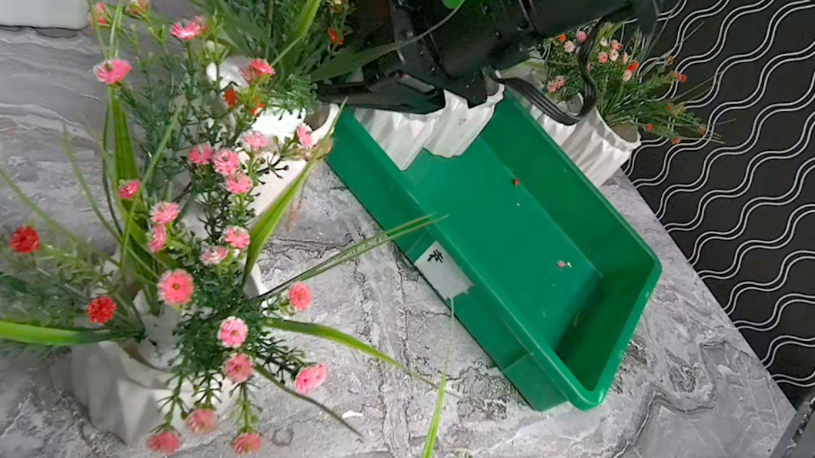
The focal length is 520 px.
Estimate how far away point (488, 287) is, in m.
0.41
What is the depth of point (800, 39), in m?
0.66
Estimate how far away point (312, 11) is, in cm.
25.5
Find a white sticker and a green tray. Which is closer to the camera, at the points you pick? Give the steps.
White sticker: pixel (436, 266), depth ≈ 43.7 cm
Green tray: pixel (519, 237), depth ≈ 56.7 cm
Comparison: 43.7 < 56.7
Closer to the camera: white sticker
